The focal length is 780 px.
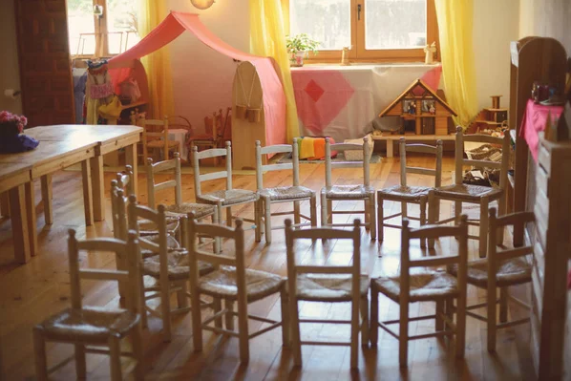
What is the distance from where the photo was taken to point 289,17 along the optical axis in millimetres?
9132

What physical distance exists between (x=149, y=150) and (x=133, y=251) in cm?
582

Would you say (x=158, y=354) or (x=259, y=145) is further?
(x=259, y=145)

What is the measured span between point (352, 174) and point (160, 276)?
170 inches

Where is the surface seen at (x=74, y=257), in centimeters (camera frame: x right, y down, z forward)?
(-87, 28, 324)

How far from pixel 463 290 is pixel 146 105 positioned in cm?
635

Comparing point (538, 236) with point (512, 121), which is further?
point (512, 121)

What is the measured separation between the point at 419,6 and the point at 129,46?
3451 mm

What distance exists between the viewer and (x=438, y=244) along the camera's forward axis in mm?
5254

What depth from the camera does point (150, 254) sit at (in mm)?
4012

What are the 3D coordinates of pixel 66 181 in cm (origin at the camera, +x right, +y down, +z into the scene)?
(-214, -8, 764)

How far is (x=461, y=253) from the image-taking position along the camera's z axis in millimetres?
3309

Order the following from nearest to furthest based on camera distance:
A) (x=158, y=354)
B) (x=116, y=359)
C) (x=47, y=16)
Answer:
(x=116, y=359) → (x=158, y=354) → (x=47, y=16)

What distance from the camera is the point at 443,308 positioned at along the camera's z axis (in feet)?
12.4

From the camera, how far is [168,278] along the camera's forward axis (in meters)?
3.71

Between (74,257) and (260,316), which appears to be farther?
(260,316)

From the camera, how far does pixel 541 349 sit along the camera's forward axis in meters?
3.13

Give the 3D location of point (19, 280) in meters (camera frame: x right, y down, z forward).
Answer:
(-1.61, 0.54, 4.75)

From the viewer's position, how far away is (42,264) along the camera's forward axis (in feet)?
16.6

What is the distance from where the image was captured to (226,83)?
30.2 feet

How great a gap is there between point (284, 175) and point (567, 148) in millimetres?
4887

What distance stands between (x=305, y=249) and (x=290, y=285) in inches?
73.9

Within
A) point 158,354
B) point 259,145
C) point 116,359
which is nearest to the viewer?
point 116,359
